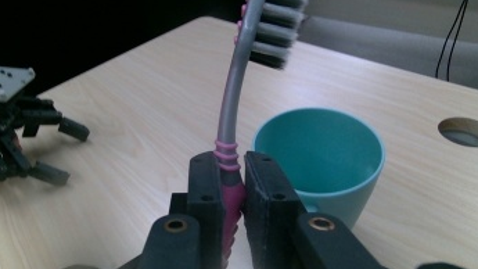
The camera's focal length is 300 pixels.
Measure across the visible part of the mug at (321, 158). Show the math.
True size ≈ 8.7 cm
Opposite edges: (260, 128), (374, 185)
Apparent size = √((374 - 260)² + (185 - 128)²) = 127 px
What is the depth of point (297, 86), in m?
0.432
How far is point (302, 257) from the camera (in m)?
0.067
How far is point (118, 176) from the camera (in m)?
0.366
